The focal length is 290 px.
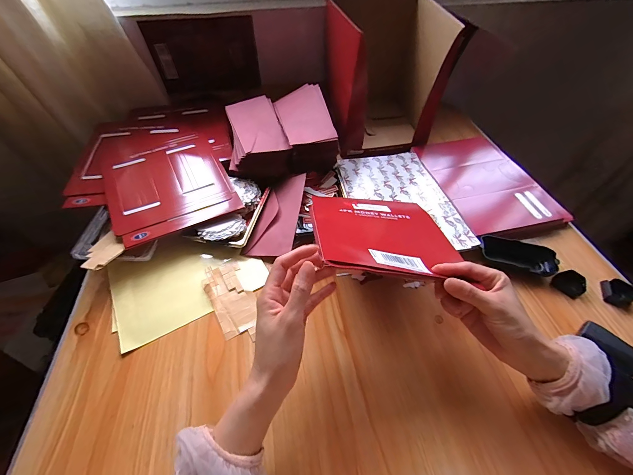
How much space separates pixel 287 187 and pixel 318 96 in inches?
8.72

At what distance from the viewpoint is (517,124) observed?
1358mm

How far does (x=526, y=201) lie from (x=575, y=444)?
38.1cm

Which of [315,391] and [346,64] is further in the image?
[346,64]

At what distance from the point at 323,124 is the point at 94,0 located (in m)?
0.47

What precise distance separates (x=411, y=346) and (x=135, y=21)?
795mm

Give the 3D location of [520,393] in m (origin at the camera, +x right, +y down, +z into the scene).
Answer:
(0.251, 0.192, 0.354)

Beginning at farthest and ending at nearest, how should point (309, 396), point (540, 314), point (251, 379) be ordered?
point (540, 314) → point (309, 396) → point (251, 379)

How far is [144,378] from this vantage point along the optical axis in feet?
1.20

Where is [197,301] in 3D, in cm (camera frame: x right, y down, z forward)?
(-18.1, 9.8, 43.7)

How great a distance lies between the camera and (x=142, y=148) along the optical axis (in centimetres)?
58.9

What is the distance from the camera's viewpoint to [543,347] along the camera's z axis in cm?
30.0

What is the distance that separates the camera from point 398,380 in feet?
1.19

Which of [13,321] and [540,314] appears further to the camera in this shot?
[13,321]

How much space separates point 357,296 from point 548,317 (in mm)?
276

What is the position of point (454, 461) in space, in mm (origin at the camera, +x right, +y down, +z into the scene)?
(150, 244, 313)

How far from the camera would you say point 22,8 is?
1.663ft

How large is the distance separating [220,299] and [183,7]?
26.59 inches

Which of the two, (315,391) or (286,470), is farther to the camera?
(315,391)

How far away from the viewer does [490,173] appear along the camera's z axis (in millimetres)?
597

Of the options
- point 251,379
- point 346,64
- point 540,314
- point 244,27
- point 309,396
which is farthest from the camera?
point 244,27

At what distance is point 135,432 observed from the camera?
331mm

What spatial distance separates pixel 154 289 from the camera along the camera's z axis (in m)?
0.45
